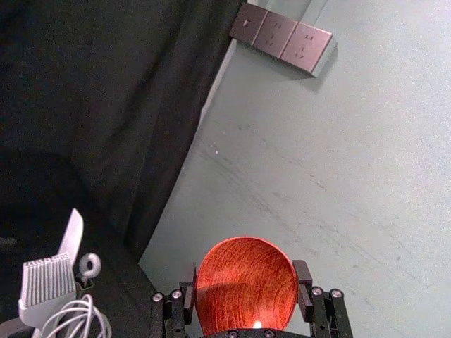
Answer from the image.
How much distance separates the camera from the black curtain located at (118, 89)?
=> 72.4cm.
